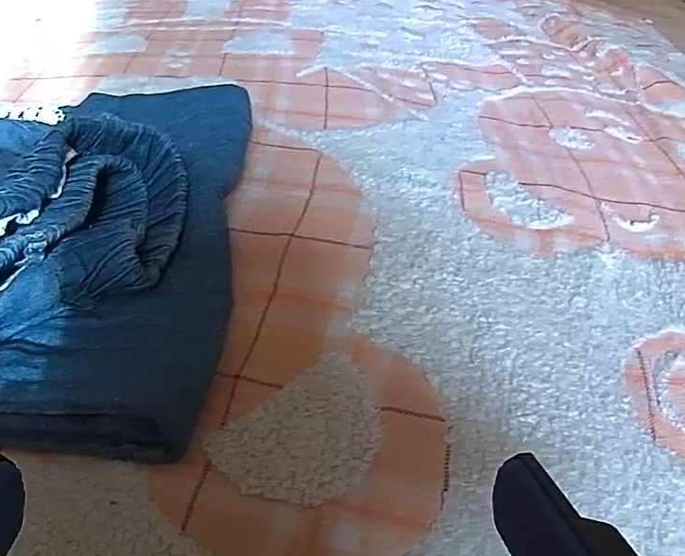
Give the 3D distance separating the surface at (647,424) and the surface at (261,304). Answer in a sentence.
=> Taking depth into account, the surface at (647,424) and the surface at (261,304) are 15.6 centimetres apart.
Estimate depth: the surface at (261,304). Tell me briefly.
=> The depth at the surface at (261,304) is 22.5 centimetres.
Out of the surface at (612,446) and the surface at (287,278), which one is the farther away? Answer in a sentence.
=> From the camera's viewpoint, the farther of the surface at (612,446) and the surface at (287,278) is the surface at (287,278).
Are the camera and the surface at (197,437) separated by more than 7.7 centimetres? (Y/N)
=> Y.
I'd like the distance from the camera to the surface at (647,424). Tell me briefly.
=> The depth of the surface at (647,424) is 18.7 centimetres.
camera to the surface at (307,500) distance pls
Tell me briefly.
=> The depth at the surface at (307,500) is 16.5 centimetres.
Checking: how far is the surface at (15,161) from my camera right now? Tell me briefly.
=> The depth of the surface at (15,161) is 22.2 centimetres.
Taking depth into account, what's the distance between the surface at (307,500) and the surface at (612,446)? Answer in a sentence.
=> Between the surface at (307,500) and the surface at (612,446), the distance is 10.6 centimetres.
